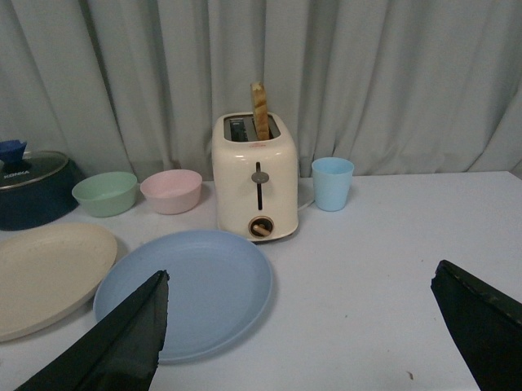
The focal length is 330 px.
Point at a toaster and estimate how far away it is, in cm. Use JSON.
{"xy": [256, 173], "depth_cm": 45.6}
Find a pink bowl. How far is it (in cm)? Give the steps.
Pixel: (182, 185)
Opposite edges: (141, 191), (200, 191)
Size in the image = 200 − 141 = 59 px
Physical size ≈ 11.2 cm
Depth = focal length × physical size / size in the image = 330 × 11.2 / 59 = 62.6 cm
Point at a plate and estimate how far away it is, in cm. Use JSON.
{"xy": [220, 274], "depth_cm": 46.9}
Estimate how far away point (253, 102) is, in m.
0.53
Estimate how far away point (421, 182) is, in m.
0.70
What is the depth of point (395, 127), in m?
0.67
